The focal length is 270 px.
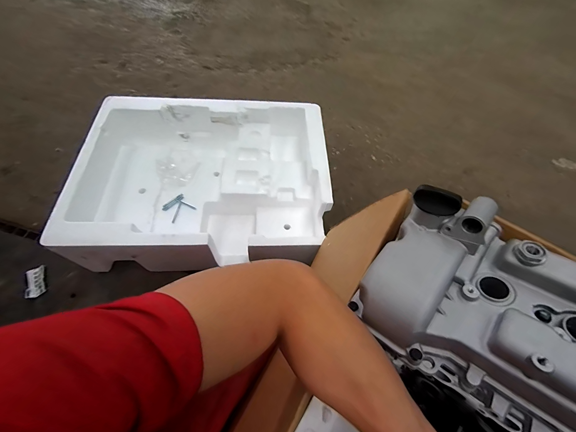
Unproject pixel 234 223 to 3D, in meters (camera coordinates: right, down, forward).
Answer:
(-0.176, 0.026, 0.888)

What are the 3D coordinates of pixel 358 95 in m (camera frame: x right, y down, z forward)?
(0.356, -0.609, 1.335)

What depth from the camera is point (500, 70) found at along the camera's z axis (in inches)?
51.71

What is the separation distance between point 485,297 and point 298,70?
1.389 meters

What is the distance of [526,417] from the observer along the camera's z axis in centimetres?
26.3

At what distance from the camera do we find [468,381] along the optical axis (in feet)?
0.907

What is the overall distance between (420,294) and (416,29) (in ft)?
6.289

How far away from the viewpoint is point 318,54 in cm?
151.1

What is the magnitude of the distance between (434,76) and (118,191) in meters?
1.428

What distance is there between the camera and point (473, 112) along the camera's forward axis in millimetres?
1185

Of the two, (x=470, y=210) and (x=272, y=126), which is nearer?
(x=470, y=210)

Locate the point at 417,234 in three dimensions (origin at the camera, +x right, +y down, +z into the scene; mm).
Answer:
(165, 23, 343)

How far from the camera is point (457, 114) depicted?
1.174 meters

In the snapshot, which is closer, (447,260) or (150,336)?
(150,336)

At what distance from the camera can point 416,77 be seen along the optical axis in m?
1.293

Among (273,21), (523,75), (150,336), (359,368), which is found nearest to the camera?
(150,336)

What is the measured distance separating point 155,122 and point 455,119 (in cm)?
121.5

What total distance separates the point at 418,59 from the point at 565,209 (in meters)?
0.922

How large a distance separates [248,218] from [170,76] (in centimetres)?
102.5

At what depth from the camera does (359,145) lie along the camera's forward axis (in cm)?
116.5

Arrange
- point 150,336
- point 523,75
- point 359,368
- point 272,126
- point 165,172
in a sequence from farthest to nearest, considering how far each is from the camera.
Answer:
point 523,75
point 272,126
point 165,172
point 359,368
point 150,336

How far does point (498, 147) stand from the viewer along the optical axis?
1.177 metres

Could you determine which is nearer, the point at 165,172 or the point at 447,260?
the point at 447,260
